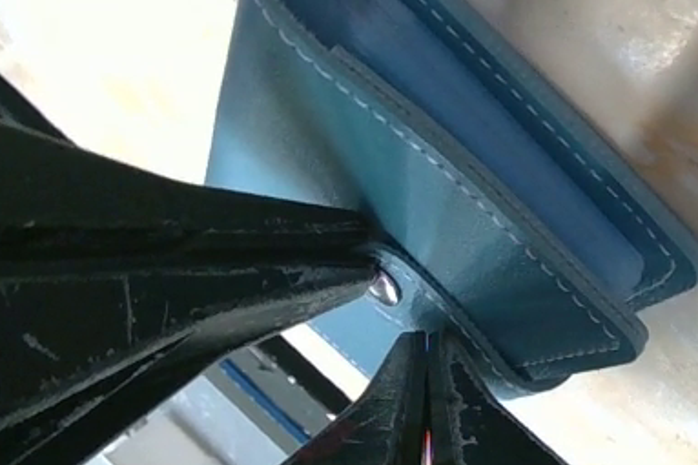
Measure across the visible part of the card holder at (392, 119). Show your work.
Real span: about 7.1 cm
Edge pixels: (238, 12), (593, 368)
Span in the image = sqrt((593 - 238)^2 + (368 - 12)^2) = 503 px
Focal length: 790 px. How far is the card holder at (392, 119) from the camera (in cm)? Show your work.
Depth = focal length * real span / span in the image = 790 * 7.1 / 503 = 11.2 cm
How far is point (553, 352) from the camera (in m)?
0.121
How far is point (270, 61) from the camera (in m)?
0.111
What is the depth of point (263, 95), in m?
0.121
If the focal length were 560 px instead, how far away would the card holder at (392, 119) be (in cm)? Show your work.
Depth = focal length * real span / span in the image = 560 * 7.1 / 503 = 7.9 cm
